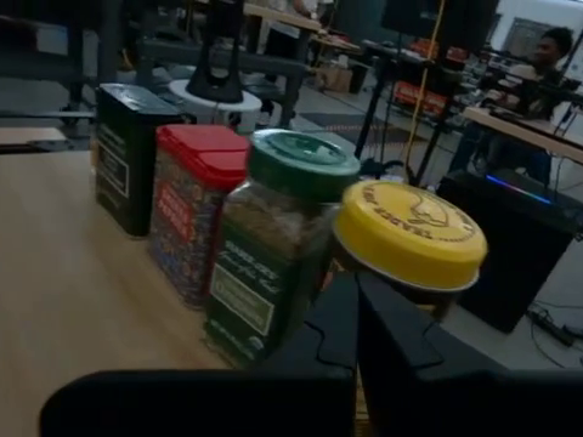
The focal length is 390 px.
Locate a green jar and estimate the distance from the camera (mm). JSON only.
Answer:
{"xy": [278, 244], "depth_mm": 151}

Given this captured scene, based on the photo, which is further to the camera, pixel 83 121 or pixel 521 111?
pixel 83 121

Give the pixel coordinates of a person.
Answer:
(550, 50)

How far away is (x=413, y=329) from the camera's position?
0.227 ft

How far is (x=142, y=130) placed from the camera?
8.85 inches

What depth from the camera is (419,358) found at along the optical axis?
60mm

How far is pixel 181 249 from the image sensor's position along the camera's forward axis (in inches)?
8.33

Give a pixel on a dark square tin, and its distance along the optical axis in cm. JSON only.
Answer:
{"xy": [125, 151], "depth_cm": 23.6}

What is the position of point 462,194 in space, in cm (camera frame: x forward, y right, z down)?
(178.3, 79.4, -11.0)

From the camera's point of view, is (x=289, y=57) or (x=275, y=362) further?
(x=289, y=57)

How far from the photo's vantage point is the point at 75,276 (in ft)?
0.715

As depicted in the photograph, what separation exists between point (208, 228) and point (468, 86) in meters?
2.496

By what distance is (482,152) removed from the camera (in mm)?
2187

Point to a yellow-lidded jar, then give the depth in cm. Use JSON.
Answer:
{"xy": [405, 244], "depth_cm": 11.2}

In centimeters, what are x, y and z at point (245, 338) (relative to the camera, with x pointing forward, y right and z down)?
(17.7, -2.0, 5.3)

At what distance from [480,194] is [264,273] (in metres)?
1.805

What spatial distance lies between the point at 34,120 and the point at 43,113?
22.8cm

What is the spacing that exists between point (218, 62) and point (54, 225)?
161.6cm

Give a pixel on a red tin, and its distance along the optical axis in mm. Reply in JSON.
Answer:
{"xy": [194, 206], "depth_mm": 195}

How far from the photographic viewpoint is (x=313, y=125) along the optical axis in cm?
383.7

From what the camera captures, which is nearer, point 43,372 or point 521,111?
point 43,372

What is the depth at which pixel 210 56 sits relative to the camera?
5.510 ft
